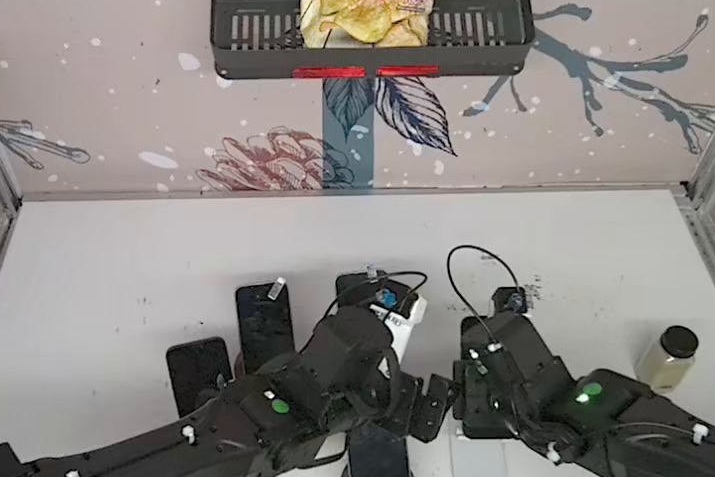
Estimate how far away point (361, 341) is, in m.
0.625
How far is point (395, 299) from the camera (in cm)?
72.5
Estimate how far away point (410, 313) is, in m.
0.735
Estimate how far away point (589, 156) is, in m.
1.236
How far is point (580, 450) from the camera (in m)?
0.598
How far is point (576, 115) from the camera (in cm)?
117.6
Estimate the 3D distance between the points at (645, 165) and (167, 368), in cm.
87.4
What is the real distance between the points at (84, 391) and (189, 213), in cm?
37.7
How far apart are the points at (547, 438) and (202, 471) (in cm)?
28.8
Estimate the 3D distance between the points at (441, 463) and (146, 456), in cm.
50.7
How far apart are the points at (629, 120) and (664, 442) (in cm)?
76.6
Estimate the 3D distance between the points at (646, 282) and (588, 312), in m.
0.117
